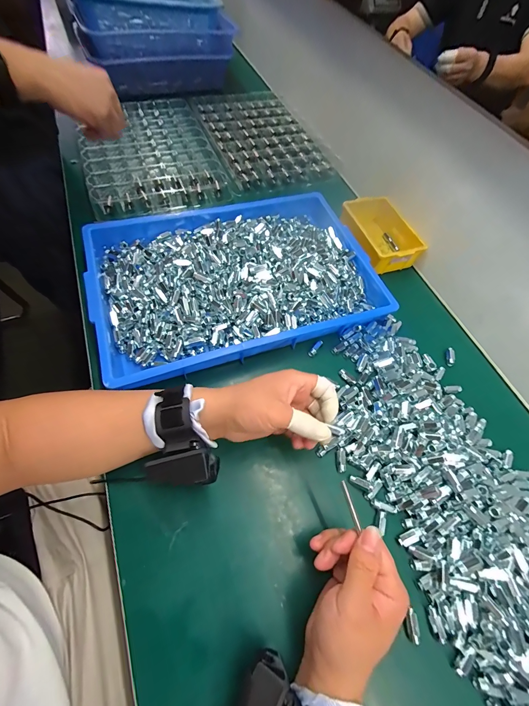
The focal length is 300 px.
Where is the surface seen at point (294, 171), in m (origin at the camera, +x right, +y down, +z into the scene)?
(0.065, -0.395, 0.642)

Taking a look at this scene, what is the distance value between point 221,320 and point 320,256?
197 mm

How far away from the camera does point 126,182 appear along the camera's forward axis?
0.569 metres

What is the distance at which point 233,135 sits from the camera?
67.9cm

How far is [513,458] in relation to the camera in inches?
15.38

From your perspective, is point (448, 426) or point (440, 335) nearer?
point (448, 426)

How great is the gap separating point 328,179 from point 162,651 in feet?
2.706

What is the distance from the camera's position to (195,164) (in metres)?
0.614

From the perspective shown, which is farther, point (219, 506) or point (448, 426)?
point (448, 426)

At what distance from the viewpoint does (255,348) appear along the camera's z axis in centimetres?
40.0

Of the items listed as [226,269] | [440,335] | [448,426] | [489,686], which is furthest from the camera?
[440,335]

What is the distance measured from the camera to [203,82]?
820 millimetres

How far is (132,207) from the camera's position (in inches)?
22.01

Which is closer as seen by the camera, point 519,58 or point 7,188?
point 7,188

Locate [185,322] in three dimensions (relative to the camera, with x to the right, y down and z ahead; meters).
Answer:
(-0.112, -0.043, 0.418)

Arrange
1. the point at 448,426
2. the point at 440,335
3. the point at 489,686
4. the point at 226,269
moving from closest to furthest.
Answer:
1. the point at 489,686
2. the point at 448,426
3. the point at 226,269
4. the point at 440,335

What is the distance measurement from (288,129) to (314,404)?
0.722 meters

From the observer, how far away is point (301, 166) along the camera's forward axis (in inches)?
25.64

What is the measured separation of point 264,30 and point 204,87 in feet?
1.055

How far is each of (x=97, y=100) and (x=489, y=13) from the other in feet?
4.664

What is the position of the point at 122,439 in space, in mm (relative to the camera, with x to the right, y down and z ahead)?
(-154, 93, 319)

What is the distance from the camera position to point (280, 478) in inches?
14.22

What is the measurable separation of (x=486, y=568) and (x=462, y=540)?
2.9 centimetres
